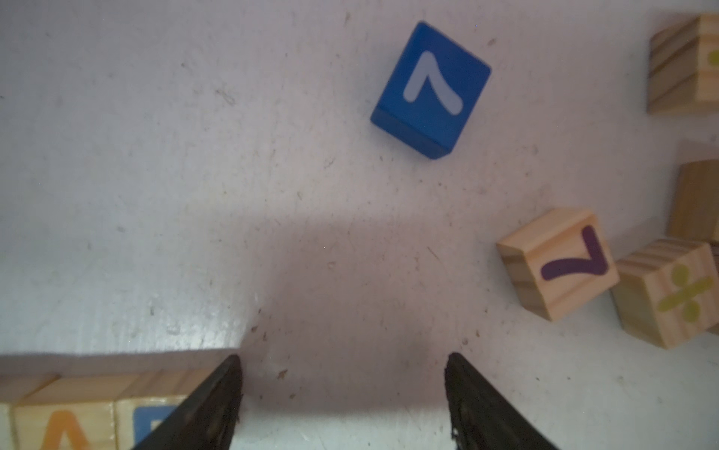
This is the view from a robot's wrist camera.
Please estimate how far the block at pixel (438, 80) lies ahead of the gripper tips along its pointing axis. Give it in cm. 3.2
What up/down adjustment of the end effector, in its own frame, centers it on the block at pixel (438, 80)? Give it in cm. 9.0 up
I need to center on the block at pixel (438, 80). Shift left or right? right
